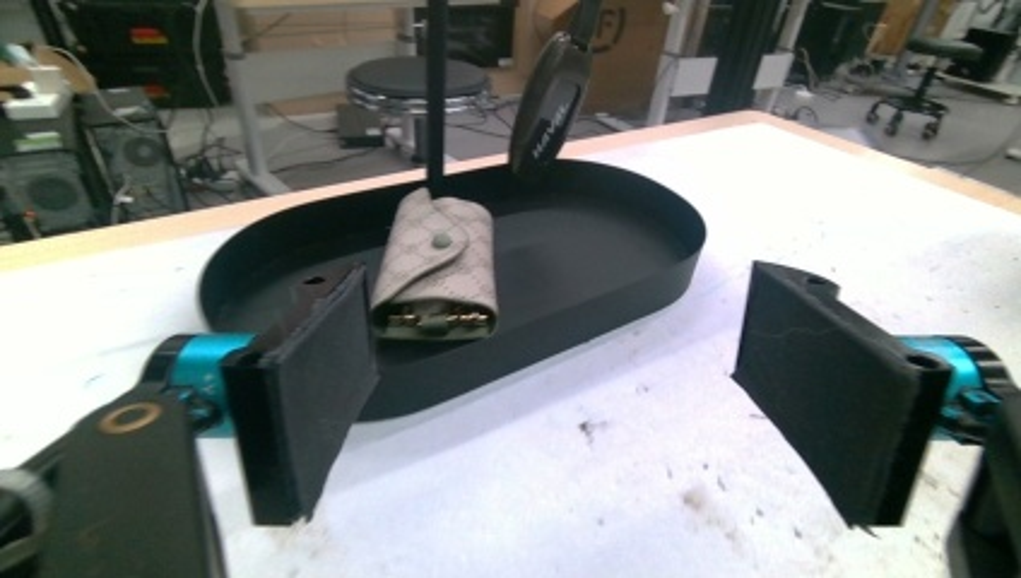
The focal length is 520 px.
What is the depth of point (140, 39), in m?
2.007
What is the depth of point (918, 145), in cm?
266.3
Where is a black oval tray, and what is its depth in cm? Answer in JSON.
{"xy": [598, 232], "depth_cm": 37.1}
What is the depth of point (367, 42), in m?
1.926
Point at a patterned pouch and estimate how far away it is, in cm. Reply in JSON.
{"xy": [434, 295], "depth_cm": 25.0}
